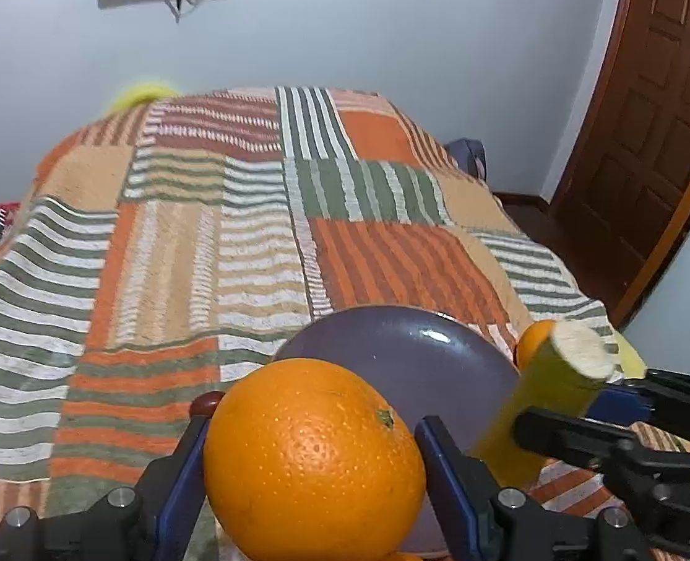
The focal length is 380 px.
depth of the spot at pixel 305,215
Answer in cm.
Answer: 42.5 cm
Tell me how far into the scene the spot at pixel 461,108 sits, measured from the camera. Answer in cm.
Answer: 153.2 cm
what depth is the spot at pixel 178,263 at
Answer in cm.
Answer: 31.9 cm
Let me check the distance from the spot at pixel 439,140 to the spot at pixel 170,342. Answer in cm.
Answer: 162.0 cm
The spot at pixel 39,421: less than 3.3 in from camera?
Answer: no
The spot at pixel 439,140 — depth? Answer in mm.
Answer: 1616 mm
